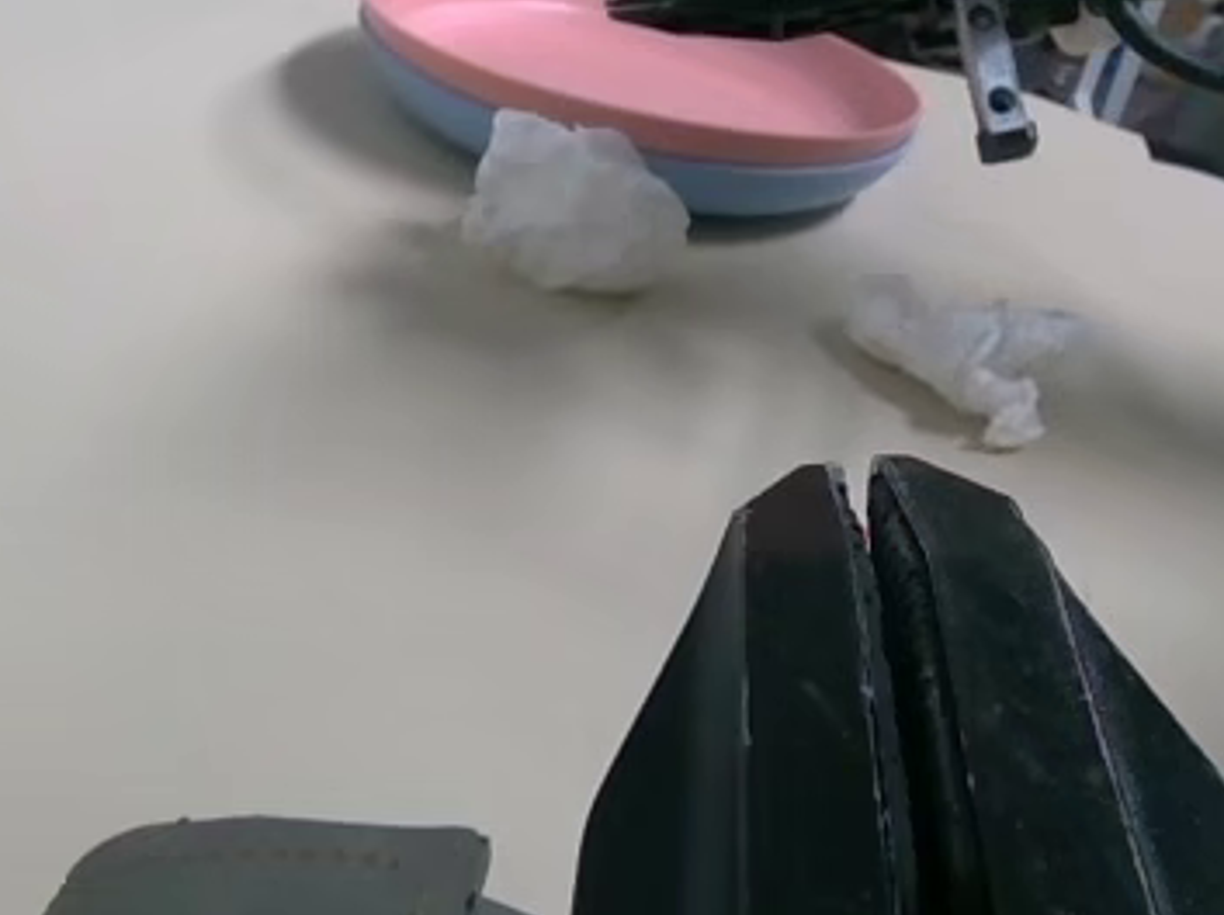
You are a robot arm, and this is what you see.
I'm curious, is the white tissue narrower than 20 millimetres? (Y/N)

N

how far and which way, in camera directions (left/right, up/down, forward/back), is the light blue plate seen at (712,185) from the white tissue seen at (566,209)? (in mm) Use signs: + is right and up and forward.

[+37, +14, +53]

